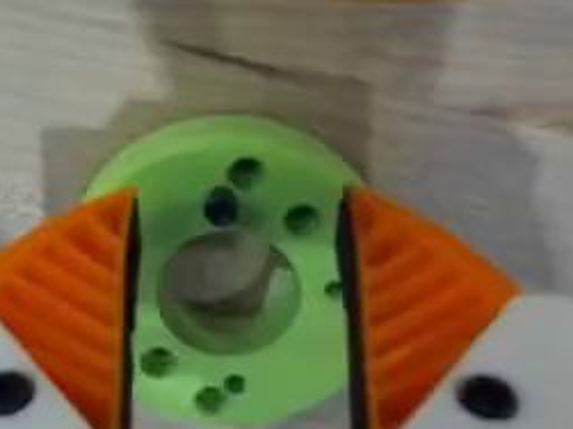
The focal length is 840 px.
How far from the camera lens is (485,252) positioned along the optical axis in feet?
0.795

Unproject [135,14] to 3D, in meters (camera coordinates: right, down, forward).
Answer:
(-0.038, -0.051, 0.207)

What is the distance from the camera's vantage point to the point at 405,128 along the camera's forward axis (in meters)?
0.224

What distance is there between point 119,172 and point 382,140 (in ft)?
0.231

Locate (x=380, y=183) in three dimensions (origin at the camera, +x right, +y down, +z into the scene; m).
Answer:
(0.025, -0.009, 0.230)

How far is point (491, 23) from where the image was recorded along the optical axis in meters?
0.214

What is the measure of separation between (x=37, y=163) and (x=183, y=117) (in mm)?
42

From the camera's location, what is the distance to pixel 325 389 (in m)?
0.234

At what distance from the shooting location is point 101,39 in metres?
0.209

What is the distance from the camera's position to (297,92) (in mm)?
218

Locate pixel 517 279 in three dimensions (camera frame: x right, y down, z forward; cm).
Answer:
(6.6, 1.8, 24.6)

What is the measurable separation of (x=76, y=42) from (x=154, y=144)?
0.109 ft

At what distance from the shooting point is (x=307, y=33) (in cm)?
21.2

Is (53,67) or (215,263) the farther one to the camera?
(215,263)

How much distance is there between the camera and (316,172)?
0.206m

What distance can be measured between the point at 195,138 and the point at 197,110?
0.017m

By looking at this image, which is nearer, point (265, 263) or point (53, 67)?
point (53, 67)

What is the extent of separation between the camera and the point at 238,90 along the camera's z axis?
21.7 cm

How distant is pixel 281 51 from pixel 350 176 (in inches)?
1.45

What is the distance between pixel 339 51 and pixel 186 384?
0.099 meters

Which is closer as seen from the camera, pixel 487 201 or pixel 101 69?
pixel 101 69
